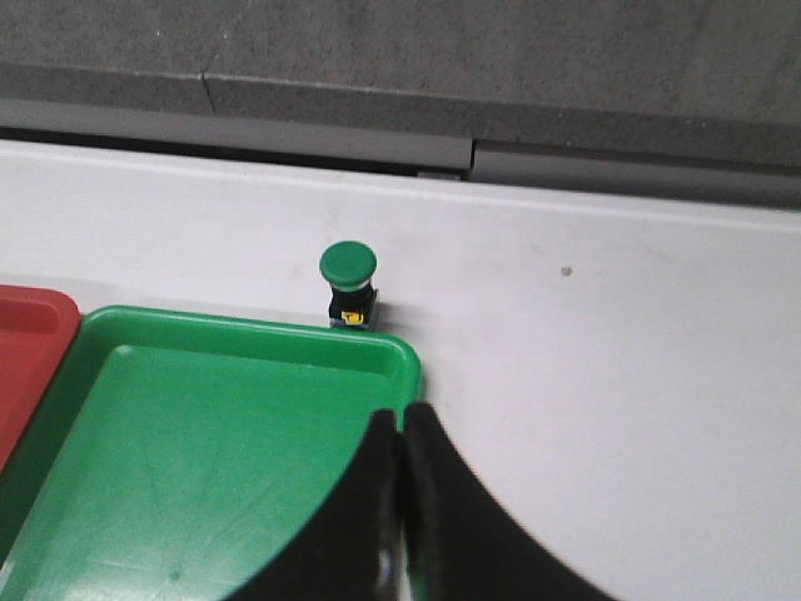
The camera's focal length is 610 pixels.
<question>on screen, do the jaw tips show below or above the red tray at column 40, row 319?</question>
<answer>below</answer>
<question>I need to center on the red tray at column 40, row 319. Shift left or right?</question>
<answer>left</answer>
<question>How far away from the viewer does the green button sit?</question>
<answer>about 16.2 in</answer>
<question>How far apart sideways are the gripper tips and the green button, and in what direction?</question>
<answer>left 1.5 in</answer>
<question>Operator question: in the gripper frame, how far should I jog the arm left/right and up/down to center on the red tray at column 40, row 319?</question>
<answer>left 10.5 in and down 4.5 in</answer>
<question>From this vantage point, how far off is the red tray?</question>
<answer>about 18.1 in</answer>
